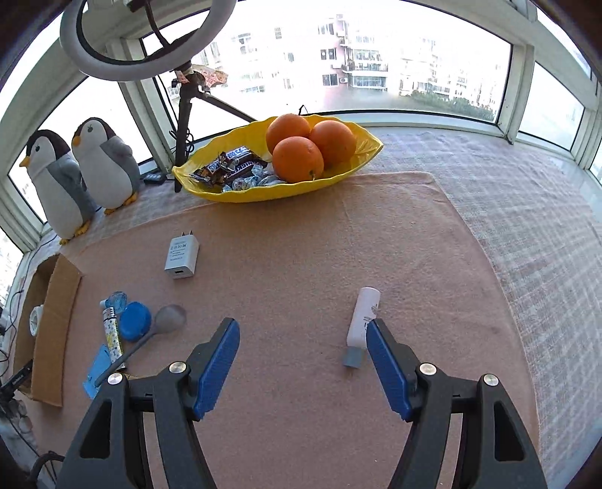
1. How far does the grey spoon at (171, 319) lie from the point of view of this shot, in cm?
Close to 22.2 centimetres.
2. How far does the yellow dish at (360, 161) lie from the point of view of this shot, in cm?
Close to 29.9 centimetres.
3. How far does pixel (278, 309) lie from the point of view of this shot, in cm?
Close to 21.9 centimetres.
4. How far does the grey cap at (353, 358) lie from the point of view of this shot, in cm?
Close to 17.2 centimetres.
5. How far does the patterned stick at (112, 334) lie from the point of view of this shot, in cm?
Close to 20.0 centimetres.
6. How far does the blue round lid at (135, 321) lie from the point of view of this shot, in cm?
Close to 21.2 centimetres.
